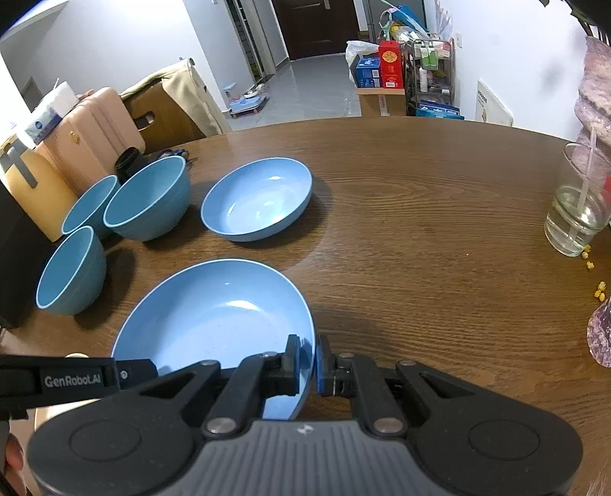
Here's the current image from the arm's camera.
Along the camera's viewing axis, the surface at (225, 60) is 2.309 m out.
From the lens, the surface at (195, 299) is about 0.198 m away.
The camera sees the surface at (340, 303) at a depth of 0.265 m.
The depth of the surface at (383, 81) is 1.392 m.
Measured from the camera, the surface at (390, 237) is 0.294 m away.
The real-world distance between the surface at (340, 303) and the surface at (287, 116) is approximately 2.501 m.
The distance between the lens and the surface at (287, 116) is 2.280 m.
